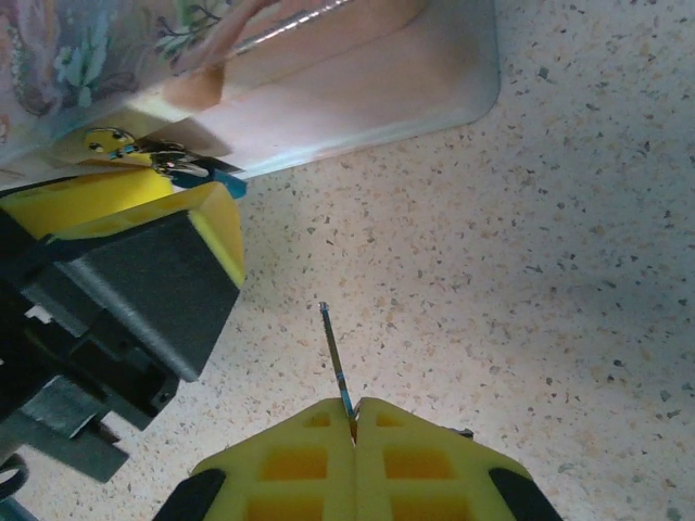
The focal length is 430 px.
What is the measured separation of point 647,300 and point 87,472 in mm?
175

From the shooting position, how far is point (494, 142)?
0.508 feet

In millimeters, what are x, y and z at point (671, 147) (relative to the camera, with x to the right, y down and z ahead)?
(98, -36, 127)

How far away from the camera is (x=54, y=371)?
4.42 inches

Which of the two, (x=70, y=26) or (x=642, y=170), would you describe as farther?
(x=70, y=26)

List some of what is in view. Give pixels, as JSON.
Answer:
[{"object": "key", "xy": [336, 363]}]

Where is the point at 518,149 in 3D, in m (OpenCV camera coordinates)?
(0.060, -0.041, 0.150)

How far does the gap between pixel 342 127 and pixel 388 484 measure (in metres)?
0.125

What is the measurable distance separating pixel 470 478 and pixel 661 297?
103 mm

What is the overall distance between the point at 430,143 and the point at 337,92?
0.055m

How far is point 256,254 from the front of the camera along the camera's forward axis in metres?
0.213

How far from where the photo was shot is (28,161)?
6.67 inches

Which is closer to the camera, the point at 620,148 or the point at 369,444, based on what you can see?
the point at 369,444

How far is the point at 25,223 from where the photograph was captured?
0.157 meters

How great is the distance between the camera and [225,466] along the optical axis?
65mm

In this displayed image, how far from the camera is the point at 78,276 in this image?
4.35 inches

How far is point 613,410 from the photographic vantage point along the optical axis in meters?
0.131
